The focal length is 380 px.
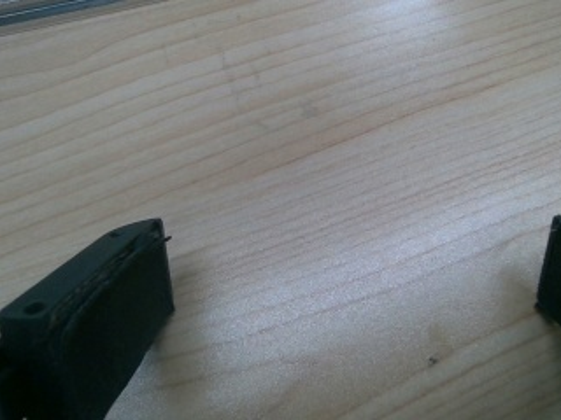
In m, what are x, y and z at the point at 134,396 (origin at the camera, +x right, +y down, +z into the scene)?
(-0.034, 0.044, 0.093)

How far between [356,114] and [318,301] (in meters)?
0.06

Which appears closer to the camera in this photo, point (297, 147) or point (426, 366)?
point (426, 366)

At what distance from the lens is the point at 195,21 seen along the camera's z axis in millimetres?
149

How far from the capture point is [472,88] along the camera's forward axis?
4.87 inches

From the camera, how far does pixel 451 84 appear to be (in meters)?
0.12

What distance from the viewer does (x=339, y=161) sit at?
0.12 m

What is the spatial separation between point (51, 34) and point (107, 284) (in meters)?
0.13

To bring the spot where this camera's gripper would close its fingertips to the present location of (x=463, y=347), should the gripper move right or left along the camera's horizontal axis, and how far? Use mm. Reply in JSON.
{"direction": "right", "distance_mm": 25}

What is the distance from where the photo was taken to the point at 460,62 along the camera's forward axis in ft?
0.42

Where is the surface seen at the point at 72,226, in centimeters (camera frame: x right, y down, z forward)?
(-5.9, 0.5, 11.5)

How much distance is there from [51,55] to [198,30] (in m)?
0.05

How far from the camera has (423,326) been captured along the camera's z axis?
0.303 feet

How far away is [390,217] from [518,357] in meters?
0.05

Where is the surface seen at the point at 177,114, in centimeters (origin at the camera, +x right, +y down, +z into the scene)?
(-3.4, -3.2, 13.0)

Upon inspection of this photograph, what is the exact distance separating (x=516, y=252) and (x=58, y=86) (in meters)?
0.16

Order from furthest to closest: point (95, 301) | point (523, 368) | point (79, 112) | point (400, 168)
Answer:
point (79, 112) > point (400, 168) > point (523, 368) > point (95, 301)

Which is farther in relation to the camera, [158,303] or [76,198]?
[76,198]

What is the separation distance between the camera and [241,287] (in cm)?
10.2

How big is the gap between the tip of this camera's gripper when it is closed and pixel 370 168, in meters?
0.02

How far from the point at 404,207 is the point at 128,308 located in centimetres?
7.5

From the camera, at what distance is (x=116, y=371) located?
70mm

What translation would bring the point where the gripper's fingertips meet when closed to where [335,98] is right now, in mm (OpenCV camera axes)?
(-1, -45, 14)

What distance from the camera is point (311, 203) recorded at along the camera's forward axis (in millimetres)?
110

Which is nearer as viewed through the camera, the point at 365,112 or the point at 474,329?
the point at 474,329

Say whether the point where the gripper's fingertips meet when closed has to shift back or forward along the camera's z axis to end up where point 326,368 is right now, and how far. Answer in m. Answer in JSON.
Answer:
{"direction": "back", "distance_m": 0.021}

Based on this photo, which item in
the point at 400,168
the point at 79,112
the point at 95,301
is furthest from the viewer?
the point at 79,112
